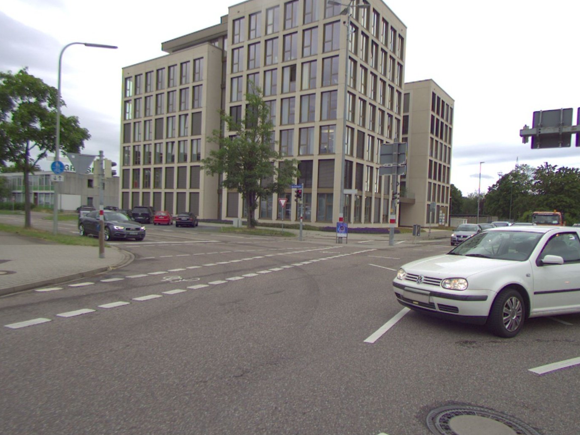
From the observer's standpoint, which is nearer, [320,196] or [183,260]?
[183,260]

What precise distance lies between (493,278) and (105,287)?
675cm

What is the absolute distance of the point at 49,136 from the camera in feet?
68.6

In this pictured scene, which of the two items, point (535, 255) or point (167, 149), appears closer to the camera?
point (535, 255)

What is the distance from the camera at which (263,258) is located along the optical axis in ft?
45.8

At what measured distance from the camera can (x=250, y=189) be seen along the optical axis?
3529cm

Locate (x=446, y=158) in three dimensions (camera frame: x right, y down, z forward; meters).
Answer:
(28.18, -10.16, 75.99)

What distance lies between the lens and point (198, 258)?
13605 millimetres

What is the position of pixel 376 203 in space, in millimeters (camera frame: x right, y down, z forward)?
(10583, -1664, 51523)

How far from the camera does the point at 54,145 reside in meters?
22.8

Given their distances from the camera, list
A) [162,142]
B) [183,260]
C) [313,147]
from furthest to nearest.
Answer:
1. [162,142]
2. [313,147]
3. [183,260]

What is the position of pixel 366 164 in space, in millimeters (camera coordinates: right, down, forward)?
(8838, -5880, 48562)

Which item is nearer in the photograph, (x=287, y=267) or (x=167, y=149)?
(x=287, y=267)

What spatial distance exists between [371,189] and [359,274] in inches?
1600

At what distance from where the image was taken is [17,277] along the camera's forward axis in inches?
323

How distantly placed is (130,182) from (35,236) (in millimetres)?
49249

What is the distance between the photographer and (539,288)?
565 centimetres

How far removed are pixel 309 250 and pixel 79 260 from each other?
917 centimetres

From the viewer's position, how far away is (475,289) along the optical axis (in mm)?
5368

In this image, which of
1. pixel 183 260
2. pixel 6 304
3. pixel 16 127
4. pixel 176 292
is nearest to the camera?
pixel 6 304

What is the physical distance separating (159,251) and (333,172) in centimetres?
3097

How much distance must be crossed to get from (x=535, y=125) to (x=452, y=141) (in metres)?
61.0

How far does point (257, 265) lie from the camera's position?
12.1 m
